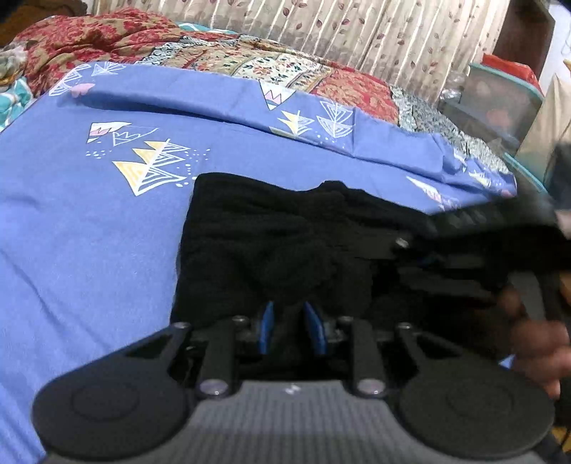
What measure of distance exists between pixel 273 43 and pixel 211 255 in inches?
42.24

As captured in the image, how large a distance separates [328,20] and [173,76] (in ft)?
3.100

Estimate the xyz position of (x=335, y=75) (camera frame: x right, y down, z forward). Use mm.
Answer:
(125, -493, 655)

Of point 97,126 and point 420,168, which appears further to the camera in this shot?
point 420,168

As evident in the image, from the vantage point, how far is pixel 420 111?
0.787 m

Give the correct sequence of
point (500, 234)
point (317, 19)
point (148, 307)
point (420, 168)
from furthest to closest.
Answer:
1. point (317, 19)
2. point (420, 168)
3. point (148, 307)
4. point (500, 234)

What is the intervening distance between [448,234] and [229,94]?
0.499m

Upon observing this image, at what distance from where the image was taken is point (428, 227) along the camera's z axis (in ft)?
0.456

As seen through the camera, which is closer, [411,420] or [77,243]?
[411,420]

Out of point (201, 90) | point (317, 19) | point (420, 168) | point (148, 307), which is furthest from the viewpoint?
point (317, 19)

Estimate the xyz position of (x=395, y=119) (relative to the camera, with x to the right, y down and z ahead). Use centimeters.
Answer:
(27.5, -33.7, 61.8)

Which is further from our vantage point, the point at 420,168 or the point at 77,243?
the point at 420,168

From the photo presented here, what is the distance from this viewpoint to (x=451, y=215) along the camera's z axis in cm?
13.2

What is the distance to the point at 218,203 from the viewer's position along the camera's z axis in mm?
198

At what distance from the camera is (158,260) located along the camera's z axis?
0.184 metres

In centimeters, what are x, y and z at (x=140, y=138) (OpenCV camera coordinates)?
(-22.0, -15.4, 31.7)

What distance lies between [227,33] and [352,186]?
101.9 centimetres

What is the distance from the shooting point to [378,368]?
66 millimetres

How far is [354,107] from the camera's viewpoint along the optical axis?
1.732 feet

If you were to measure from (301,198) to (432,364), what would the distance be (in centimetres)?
17.7

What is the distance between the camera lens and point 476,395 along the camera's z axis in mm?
48

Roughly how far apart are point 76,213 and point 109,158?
0.109 m

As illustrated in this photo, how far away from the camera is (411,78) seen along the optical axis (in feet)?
3.752
